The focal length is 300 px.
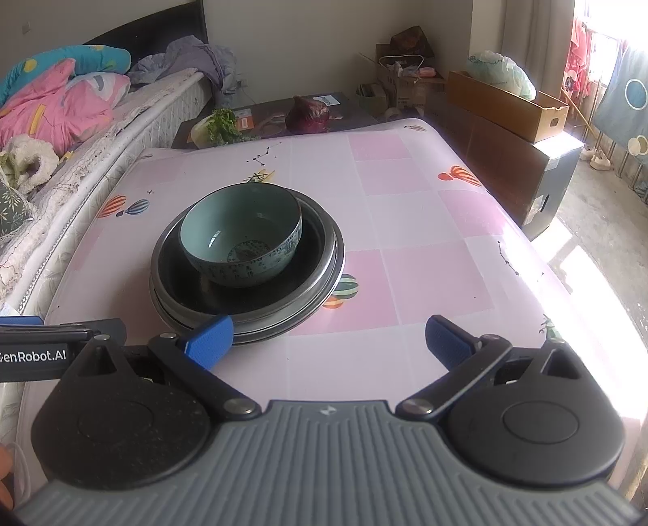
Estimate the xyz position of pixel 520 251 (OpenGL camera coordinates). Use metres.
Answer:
(0.237, -0.005, -0.322)

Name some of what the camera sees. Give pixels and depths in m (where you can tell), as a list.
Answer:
- dark metal dish (287, 289)
- pink balloon-print tablecloth (405, 243): 0.339 m
- purple cabbage (308, 113): 0.621 m

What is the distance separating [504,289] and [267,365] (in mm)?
248

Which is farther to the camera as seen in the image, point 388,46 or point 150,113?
point 388,46

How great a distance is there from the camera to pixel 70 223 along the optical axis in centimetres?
45.1

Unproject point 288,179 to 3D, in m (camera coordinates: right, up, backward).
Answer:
(-0.061, 0.102, -0.447)

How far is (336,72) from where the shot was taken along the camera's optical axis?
5.593 ft

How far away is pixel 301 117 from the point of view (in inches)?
24.65

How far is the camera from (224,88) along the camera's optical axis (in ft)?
4.45

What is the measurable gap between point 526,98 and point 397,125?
641 mm

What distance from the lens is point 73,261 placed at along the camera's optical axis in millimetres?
341

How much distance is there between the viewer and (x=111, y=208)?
0.43 meters

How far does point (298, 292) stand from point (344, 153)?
1.087ft

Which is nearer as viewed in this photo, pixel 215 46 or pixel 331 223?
pixel 331 223

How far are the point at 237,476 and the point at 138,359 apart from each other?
0.06 meters

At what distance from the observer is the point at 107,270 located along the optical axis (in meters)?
0.32

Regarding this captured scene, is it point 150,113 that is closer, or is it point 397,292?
point 397,292

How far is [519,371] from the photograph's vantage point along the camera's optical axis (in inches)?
2.88
